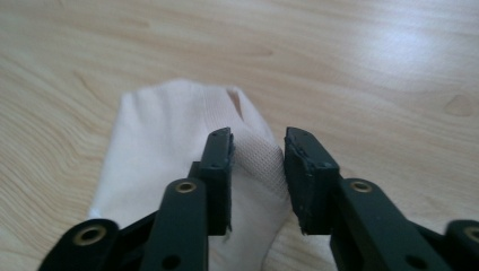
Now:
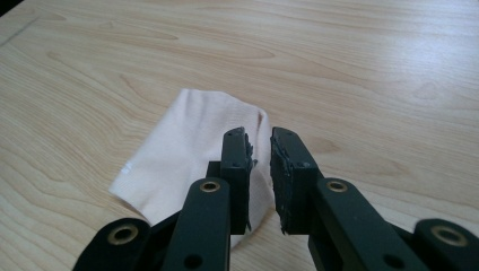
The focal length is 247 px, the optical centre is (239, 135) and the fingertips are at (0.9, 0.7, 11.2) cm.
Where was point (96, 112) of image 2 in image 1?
[41, 122]
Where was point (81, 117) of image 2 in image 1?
[20, 130]
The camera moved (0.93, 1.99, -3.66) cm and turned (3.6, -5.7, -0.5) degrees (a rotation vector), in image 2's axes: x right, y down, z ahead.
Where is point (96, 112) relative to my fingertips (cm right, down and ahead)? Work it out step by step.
In image 1: (41, 122)
Lens distortion: small
Without the rotation = (41, 122) rotated by (-3.6, 5.7, 0.5) degrees = (79, 136)
Disparity in y = 136 - 112 = 24 px
Pixels from centre = 136 - 135 = 1 px
Depth = (focal length · move down - pixels from centre · move ahead) / disparity = (247 · 1.99 - 1 · (-3.66)) / 24 = (491.53 - (-3.66)) / 24 = 495.19 / 24 = 20.6 cm
Right of the camera = (x - centre x) · depth / focal length = (96 - 239) · 20.6 / 247 = -11.9 cm
Down from the camera = (y - centre y) · depth / focal length = (112 - 135) · 20.6 / 247 = -1.9 cm
Offset = (right, down, depth) - fingertips = (-11.9, -1.9, 20.6) - (0.9, 0.7, 11.2) = (-12.8, -2.6, 9.4) cm
Would closing now pinch that exact spot? no
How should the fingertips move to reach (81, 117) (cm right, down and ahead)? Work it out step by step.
In image 1: (20, 130)
Lens distortion: small
Without the rotation = (20, 130) rotated by (-3.6, 5.7, 0.5) degrees = (60, 144)
Disparity in y = 144 - 117 = 27 px
Pixels from centre = 144 - 135 = 9 px
Depth = (focal length · move down - pixels from centre · move ahead) / disparity = (247 · 1.99 - 9 · (-3.66)) / 27 = (491.53 - (-32.94)) / 27 = 524.47 / 27 = 19.4 cm
Right of the camera = (x - centre x) · depth / focal length = (81 - 239) · 19.4 / 247 = -12.4 cm
Down from the camera = (y - centre y) · depth / focal length = (117 - 135) · 19.4 / 247 = -1.4 cm
Offset = (right, down, depth) - fingertips = (-12.4, -1.4, 19.4) - (0.9, 0.7, 11.2) = (-13.3, -2.1, 8.2) cm
Would closing now pinch that exact spot? no
